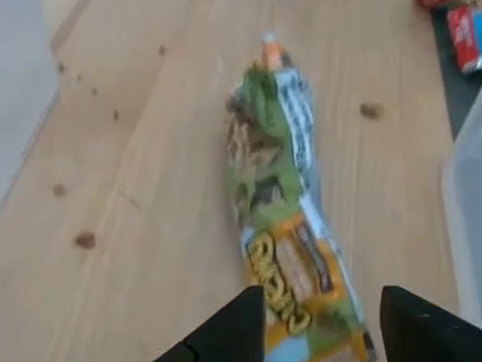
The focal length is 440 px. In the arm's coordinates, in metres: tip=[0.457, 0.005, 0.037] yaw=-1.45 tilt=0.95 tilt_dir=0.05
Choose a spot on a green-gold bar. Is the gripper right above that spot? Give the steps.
Green-gold bar: at (290, 282)
Going straight down, the gripper lands at: (315, 320)
Offset right in the picture: about -0.007 m
Offset up in the picture: about 0.012 m
Picture right, in the arm's axes = (cos(yaw), sin(yaw)) = (cos(-1.45), sin(-1.45)) = (0.121, -0.993)
Picture up, in the arm's axes = (-sin(yaw), cos(yaw)) = (0.993, 0.121)
Move = offset right * picture right + offset up * picture up = -0.007 * (0.121, -0.993) + 0.012 * (0.993, 0.121) = (0.011, 0.008) m
Target = tip + move = (0.457, 0.005) + (0.011, 0.008) = (0.468, 0.013) m
Distance to move = sqrt(0.011^2 + 0.008^2) = 0.014 m
Lined up (within 0.02 m)? 0.014 < 0.02, so yes
